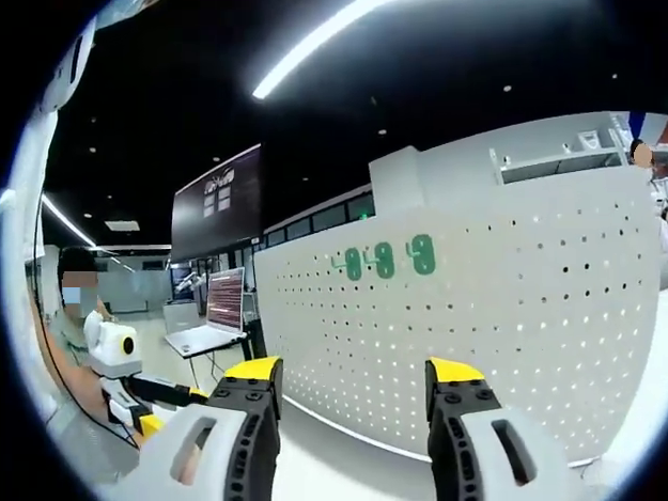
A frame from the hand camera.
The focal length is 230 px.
(1) What's the camera's distance to point (x=471, y=189)? No need to be exact.
Solution: 2.3 metres.
(2) Which one is more in the foreground, point (x=450, y=146) or point (x=295, y=329)?
Solution: Point (x=295, y=329).
(3) How far from the camera would you say point (x=391, y=81) is? No need to be exact.
Solution: 1.7 metres.
(4) quick q: point (x=514, y=270) under 0.07 metres from the cam? Yes or no?
Solution: No.
(5) What is the depth value of point (x=373, y=102)? No need to be exact.
Solution: 2.0 metres.
(6) How far does point (x=452, y=161) lie from the point of view of this shot? No need to be exact.
Solution: 2.4 metres.
(7) Give me the direct distance from point (x=452, y=161) to point (x=514, y=270). No need to be exact.
Solution: 2.9 metres.
